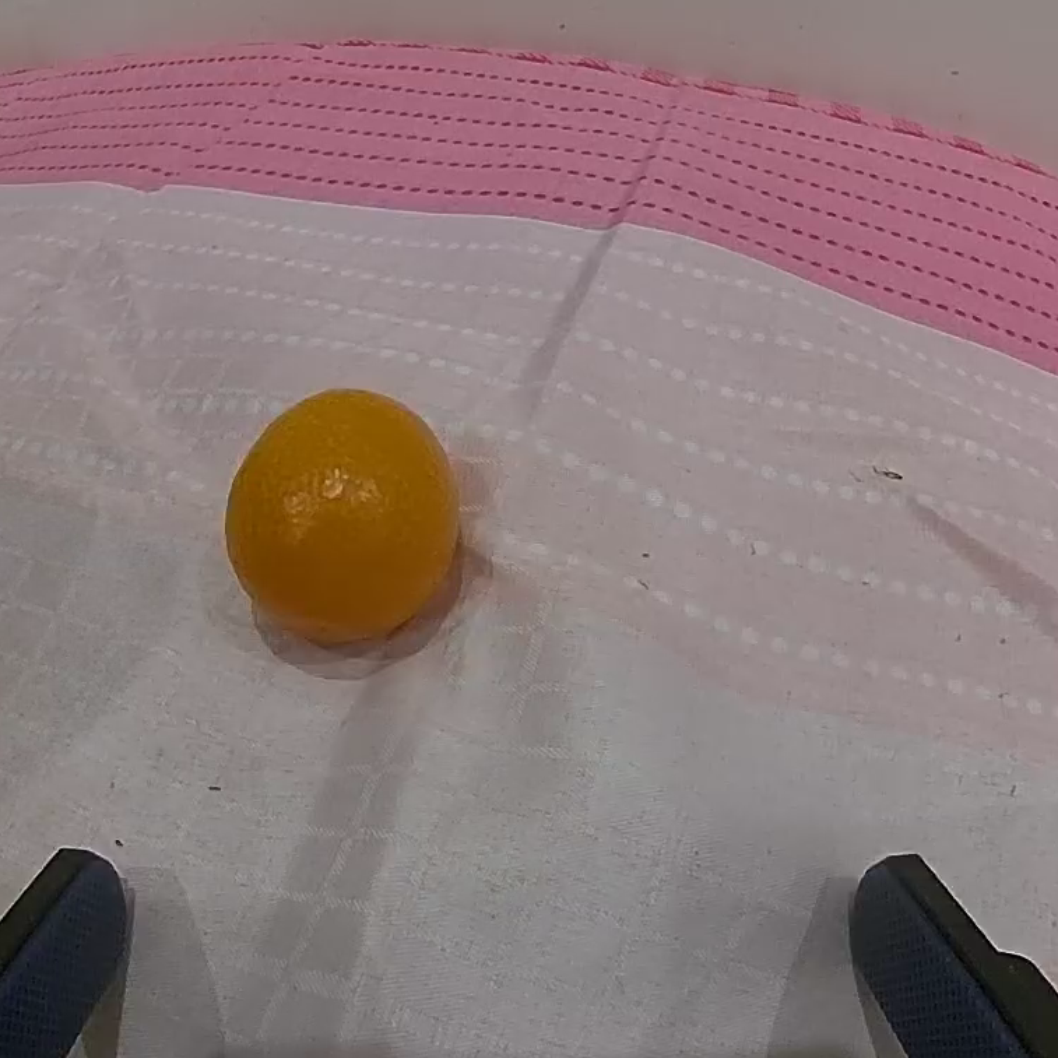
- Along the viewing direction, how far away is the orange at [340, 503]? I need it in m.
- 0.118 metres
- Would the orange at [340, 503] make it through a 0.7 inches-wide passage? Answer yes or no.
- No
